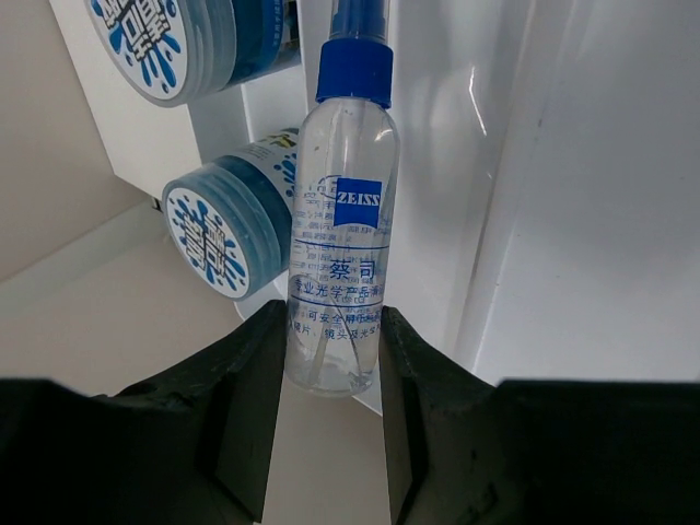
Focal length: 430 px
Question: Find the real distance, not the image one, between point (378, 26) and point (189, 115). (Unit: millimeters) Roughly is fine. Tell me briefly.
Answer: From point (378, 26) to point (189, 115) it is 135 millimeters.

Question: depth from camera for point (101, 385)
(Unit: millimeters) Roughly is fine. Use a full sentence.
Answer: The estimated depth of point (101, 385) from the camera is 310 millimeters.

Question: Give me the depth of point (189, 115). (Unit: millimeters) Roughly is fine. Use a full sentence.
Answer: From where the picture was taken, point (189, 115) is about 218 millimeters away.

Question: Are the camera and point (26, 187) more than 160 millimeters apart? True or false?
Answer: true

